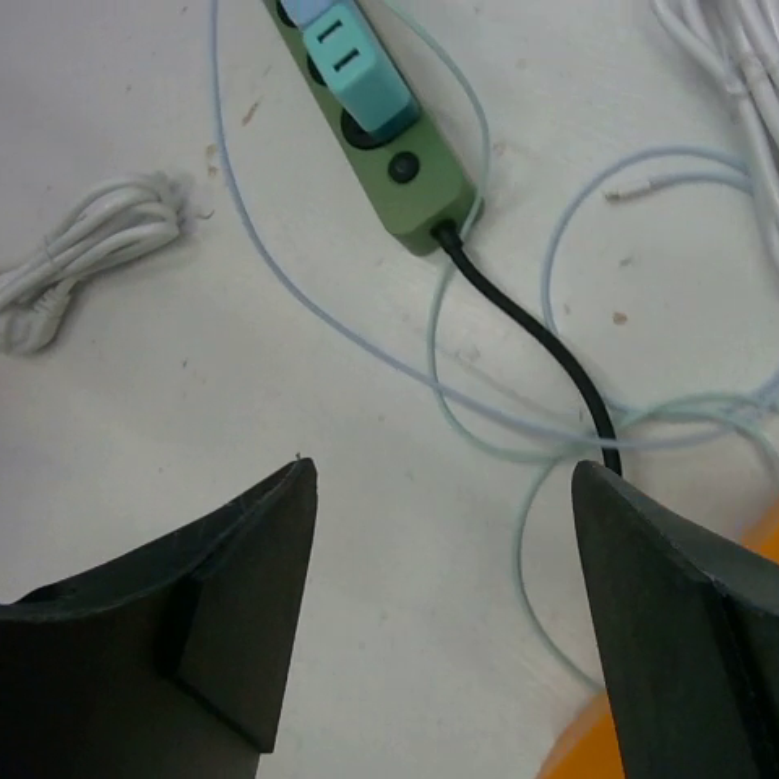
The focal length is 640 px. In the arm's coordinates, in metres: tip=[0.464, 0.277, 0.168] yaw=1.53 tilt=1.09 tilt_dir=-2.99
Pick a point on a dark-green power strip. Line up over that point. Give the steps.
Dark-green power strip: at (416, 185)
Where the gripper would land: (562, 496)
Offset right in the picture: about -0.059 m
Offset up in the picture: about 0.145 m
Picture right, in the arm's axes = (cos(yaw), sin(yaw)) = (cos(1.53), sin(1.53)) = (0.041, 0.999)
Picture up, in the arm's axes = (-sin(yaw), cos(yaw)) = (-0.999, 0.041)
Move = offset right * picture right + offset up * picture up = -0.059 * (0.041, 0.999) + 0.145 * (-0.999, 0.041) = (-0.147, -0.053) m
Target = tip + move = (0.464, 0.277) + (-0.147, -0.053) = (0.317, 0.224) m
Length of the move = sqrt((-0.147)^2 + (-0.053)^2) = 0.156 m
Lined up before moving (within 0.02 m)? 0.156 >= 0.02, so no
